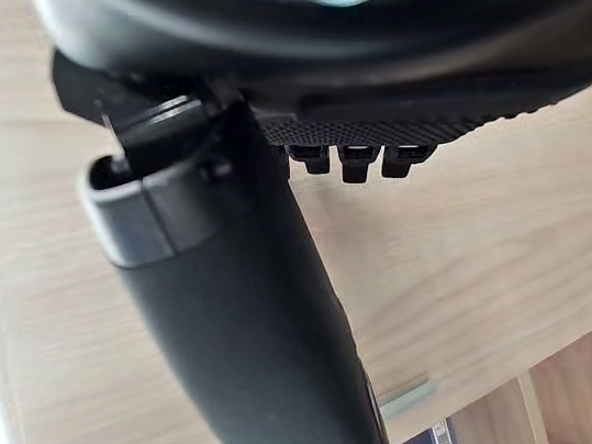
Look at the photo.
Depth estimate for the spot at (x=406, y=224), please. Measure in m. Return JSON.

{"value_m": 0.276}

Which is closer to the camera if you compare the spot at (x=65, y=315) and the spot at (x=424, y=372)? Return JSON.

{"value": "spot at (x=65, y=315)"}

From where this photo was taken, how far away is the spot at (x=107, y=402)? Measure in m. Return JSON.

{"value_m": 0.199}

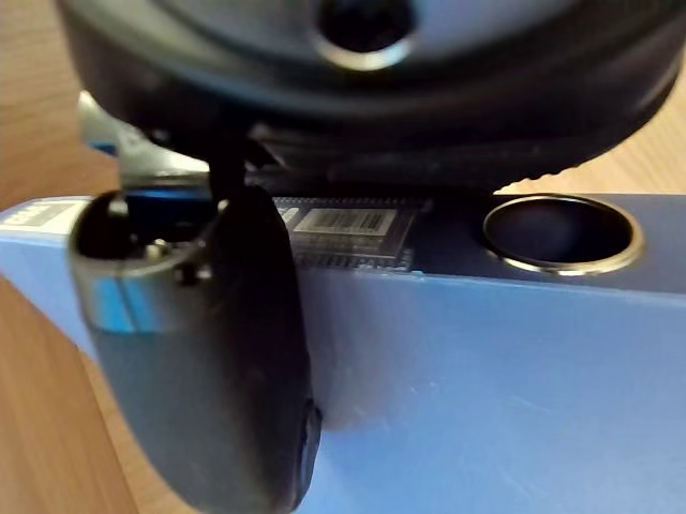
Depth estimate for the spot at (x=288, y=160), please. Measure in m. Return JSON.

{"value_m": 0.061}

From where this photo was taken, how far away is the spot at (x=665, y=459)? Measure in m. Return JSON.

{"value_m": 0.071}

